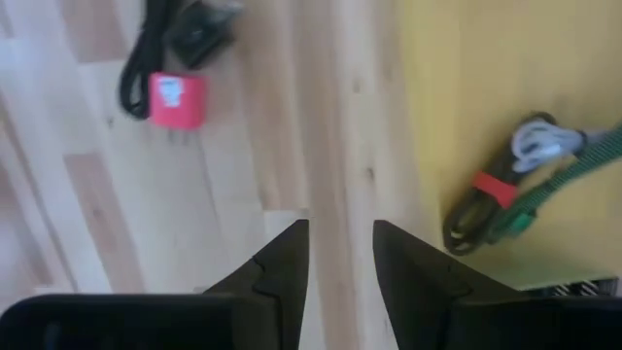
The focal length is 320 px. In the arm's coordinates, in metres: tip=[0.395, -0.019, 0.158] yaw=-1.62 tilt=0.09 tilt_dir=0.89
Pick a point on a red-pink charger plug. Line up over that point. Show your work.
Red-pink charger plug: at (178, 92)
Where the gripper would land: (339, 138)
Offset right in the image ≈ -0.119 m
Offset up in the image ≈ 0.040 m
Image right, in the arm's axes = (cos(yaw), sin(yaw)) = (cos(-1.62), sin(-1.62)) = (-0.049, -0.999)
Image up, in the arm's axes = (-sin(yaw), cos(yaw)) = (0.999, -0.049)
Move = offset right × image right + offset up × image up = -0.119 × (-0.049, -0.999) + 0.040 × (0.999, -0.049) = (0.046, 0.117) m
Target = tip + move = (0.395, -0.019) + (0.046, 0.117) = (0.441, 0.098) m
Length of the move = √(0.046² + 0.117²) = 0.126 m
Lined up before the move (within 0.02 m)? 0.126 ≥ 0.02, so no
